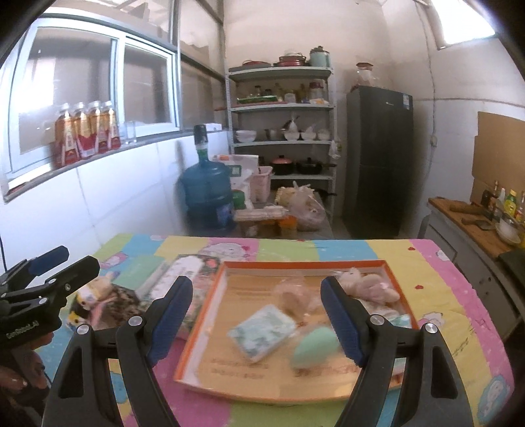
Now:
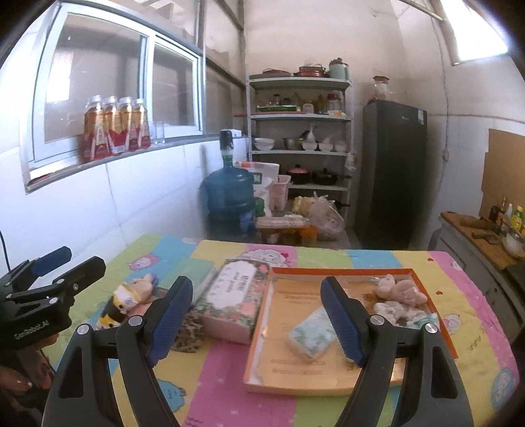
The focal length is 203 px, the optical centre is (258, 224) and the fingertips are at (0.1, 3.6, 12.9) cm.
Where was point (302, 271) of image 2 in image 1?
[255, 265]
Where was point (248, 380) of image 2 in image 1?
[182, 378]
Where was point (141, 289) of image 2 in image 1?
[101, 286]
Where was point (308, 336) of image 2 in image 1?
[248, 337]
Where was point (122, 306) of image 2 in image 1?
[85, 303]
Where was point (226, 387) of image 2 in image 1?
[168, 382]
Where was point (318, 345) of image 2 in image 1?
[258, 347]
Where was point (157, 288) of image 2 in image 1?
[112, 284]
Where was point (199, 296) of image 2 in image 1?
[147, 292]
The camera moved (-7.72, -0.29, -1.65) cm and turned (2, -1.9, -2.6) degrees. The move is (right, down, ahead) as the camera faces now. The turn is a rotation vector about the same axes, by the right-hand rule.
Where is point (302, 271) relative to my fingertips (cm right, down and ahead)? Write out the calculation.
Match in image 1: (255, 265)
Lens distortion: small
Corrected for the turn = (255, 265) rotated by (-2, 1.9, 2.6) degrees = (260, 272)
Parallax in x = 260 - 302 = -42 px
Pixels from centre = 260 - 258 = 2 px
Depth = (focal length * move right - pixels from centre * move ahead) / parallax = (203 * (-7.72) - 2 * (-1.65)) / (-42) = (-1567.16 - (-3.3)) / (-42) = -1563.86 / (-42) = 37.2 cm
Right of the camera ≈ 8.4 cm
Down from the camera ≈ 9.0 cm
From the fingertips = (right, down, depth) - fingertips = (8.4, 9.0, 37.2) - (0.1, 3.6, 12.9) = (8.3, 5.4, 24.3) cm
Would closing now pinch that exact spot? no
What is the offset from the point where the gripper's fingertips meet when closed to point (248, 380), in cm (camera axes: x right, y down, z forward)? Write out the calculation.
Match in image 1: (182, 378)
Lens distortion: too large to triangulate
Depth ≈ 17.7 cm
Right of the camera ≈ -1.1 cm
Down from the camera ≈ 17.4 cm
From the fingertips = (right, down, depth) - fingertips = (-1.1, 17.4, 17.7) - (0.1, 3.6, 12.9) = (-1.2, 13.8, 4.8) cm
Would closing now pinch that exact spot? no
